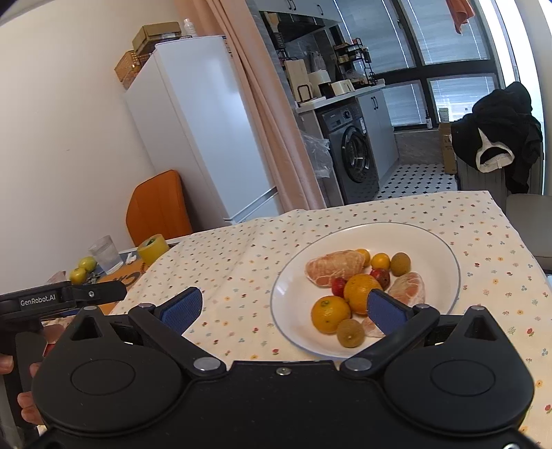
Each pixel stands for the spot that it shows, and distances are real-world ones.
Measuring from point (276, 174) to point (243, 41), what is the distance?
2.371 ft

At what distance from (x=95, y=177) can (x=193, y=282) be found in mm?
1128

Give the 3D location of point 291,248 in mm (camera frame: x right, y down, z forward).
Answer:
(13, 33, 433)

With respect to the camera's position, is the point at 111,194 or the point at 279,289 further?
the point at 111,194

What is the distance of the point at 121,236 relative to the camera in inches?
48.48

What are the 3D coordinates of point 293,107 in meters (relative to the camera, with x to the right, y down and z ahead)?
(0.057, -0.712, 1.408)

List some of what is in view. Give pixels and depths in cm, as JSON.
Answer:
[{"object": "plate", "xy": [431, 242], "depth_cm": 26.4}]

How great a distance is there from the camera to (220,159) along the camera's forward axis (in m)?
1.060

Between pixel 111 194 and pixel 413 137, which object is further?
pixel 413 137

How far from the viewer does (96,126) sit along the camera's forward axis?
3.453 ft

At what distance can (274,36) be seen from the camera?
4.311 feet

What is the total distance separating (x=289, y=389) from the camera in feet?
0.160

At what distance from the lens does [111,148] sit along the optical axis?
114.0cm

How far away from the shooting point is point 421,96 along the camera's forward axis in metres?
2.087

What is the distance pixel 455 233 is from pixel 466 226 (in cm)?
2.4

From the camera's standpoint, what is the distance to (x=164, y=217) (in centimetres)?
118.7

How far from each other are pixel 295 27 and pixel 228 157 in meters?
1.398

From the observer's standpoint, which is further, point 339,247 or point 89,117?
point 89,117
